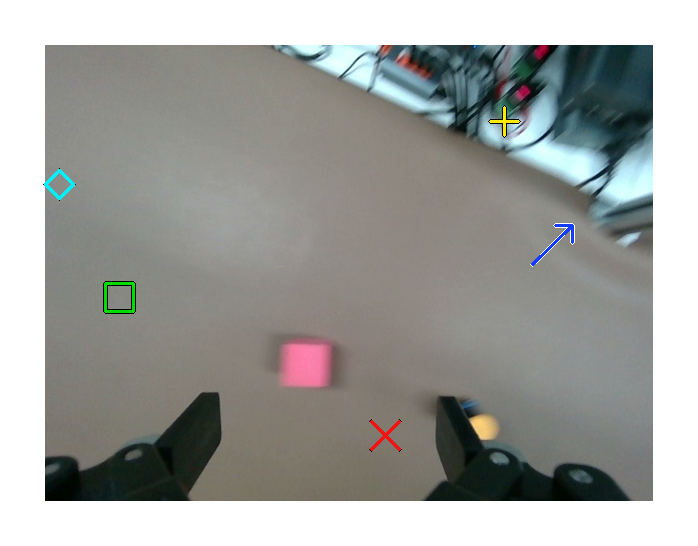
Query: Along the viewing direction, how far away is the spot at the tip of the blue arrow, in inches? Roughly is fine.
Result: The spot at the tip of the blue arrow sits about 23 in away.
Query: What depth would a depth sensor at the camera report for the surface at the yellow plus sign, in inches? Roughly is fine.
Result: The surface at the yellow plus sign sits about 23 in away.
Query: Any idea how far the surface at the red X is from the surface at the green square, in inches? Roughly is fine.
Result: The distance is about 19 in.
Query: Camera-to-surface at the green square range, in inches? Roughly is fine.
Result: I'd say 23 in.
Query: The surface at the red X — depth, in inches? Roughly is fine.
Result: Roughly 22 in.
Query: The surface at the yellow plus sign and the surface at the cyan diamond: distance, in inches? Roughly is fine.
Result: Close to 28 in.
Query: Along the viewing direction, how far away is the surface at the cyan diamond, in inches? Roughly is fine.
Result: Depth: 23 in.
